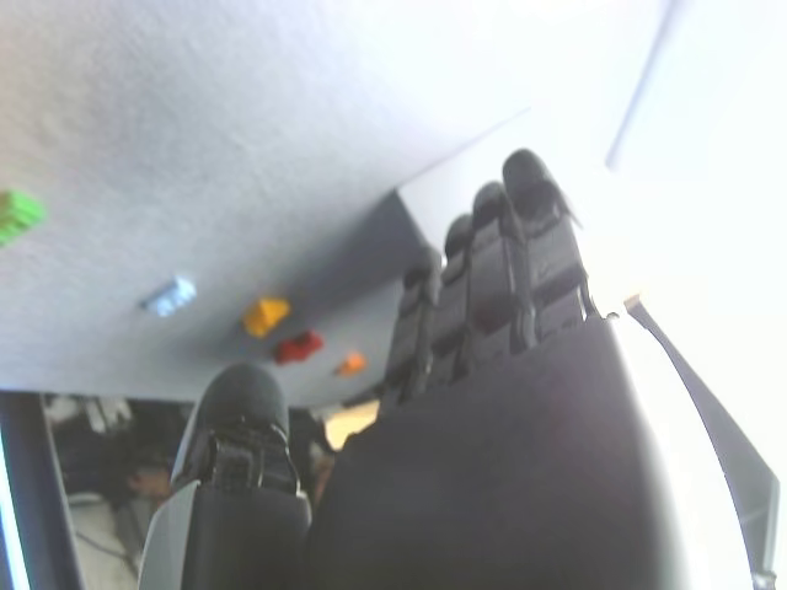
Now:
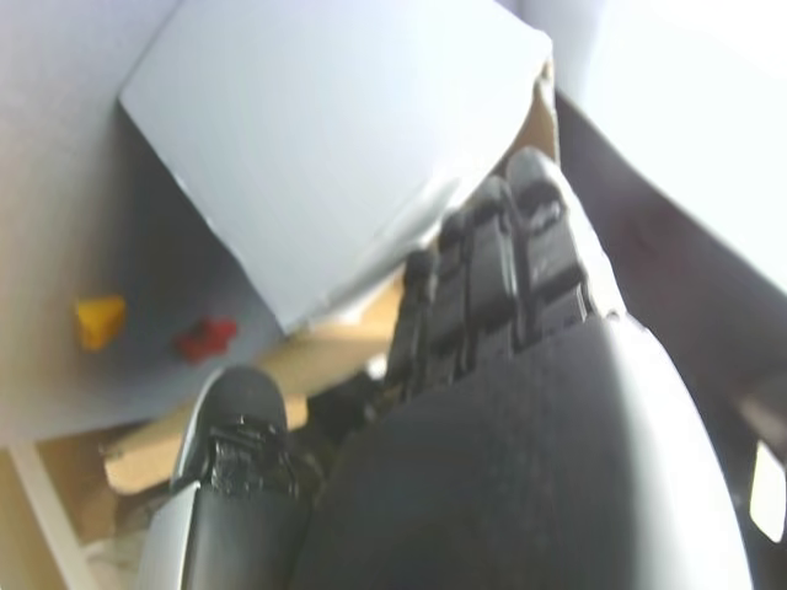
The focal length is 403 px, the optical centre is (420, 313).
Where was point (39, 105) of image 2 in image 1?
[359, 182]
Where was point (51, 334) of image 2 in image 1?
[229, 317]
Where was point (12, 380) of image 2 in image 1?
[177, 344]
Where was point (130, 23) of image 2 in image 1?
[428, 154]
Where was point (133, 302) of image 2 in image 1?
[287, 307]
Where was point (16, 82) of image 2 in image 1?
[360, 168]
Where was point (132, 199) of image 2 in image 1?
[348, 242]
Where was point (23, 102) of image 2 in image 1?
[354, 179]
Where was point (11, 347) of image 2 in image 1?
[203, 319]
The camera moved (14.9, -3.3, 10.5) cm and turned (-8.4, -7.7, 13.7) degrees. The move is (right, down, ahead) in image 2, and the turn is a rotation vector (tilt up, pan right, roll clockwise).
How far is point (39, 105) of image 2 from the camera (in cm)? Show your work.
In image 1: (359, 182)
Lens distortion: too large to triangulate
Depth ≈ 18.8 cm
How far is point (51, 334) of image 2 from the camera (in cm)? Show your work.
In image 1: (229, 317)
Lens distortion: small
Corrected for the turn = (229, 317) rotated by (8.4, 7.7, -13.7) degrees = (290, 296)
Parallax in x = 290 − 51 = 239 px
Pixels from centre = 290 − 420 = -130 px
Depth = (focal length × move right − pixels from centre × move ahead) / parallax = (403 × 14.9 − (-130) × 10.5) / 239 = (6004.7 − (-1365)) / 239 = 7369.7 / 239 = 30.8 cm
